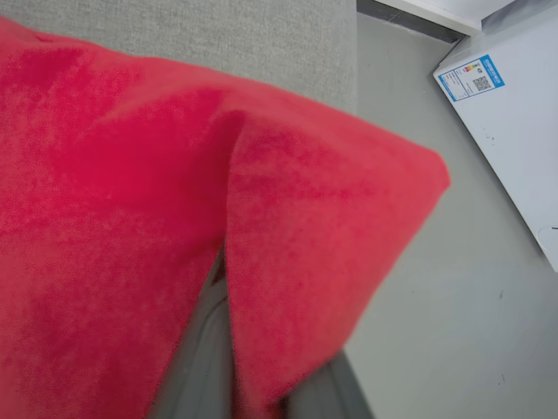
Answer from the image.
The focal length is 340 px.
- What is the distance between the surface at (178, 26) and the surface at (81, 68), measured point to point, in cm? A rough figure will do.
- around 6cm
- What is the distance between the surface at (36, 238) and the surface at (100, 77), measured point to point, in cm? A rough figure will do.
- around 7cm
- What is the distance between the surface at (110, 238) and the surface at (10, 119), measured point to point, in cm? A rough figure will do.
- around 6cm
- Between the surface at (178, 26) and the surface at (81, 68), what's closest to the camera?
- the surface at (81, 68)
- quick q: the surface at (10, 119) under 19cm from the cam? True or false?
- true
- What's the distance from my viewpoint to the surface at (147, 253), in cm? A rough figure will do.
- around 13cm
